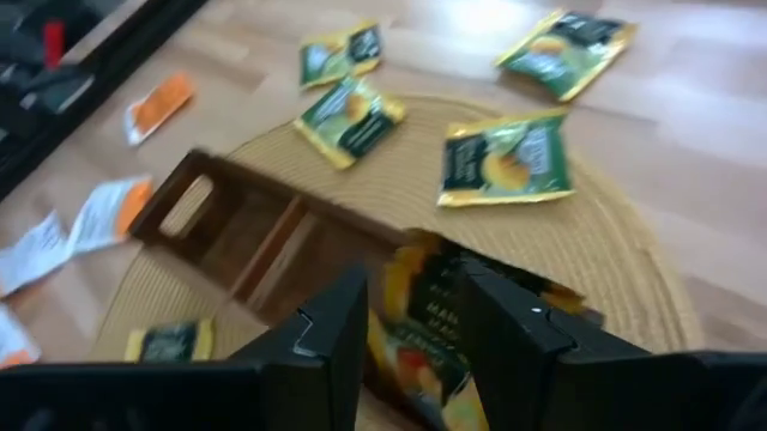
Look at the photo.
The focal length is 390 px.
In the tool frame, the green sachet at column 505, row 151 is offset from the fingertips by 3 inches right, 0 inches up and 6 inches forward.
